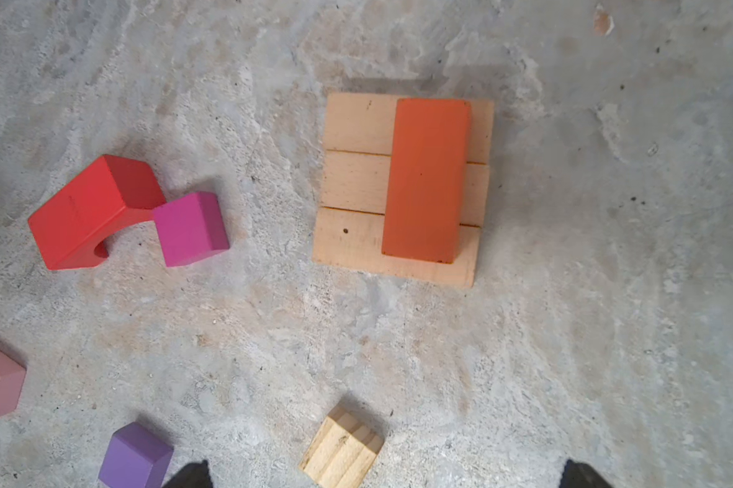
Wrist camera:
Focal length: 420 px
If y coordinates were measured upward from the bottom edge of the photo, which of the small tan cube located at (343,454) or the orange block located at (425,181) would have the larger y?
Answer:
the orange block
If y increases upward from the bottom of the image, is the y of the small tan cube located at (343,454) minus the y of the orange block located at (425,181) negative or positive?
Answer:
negative
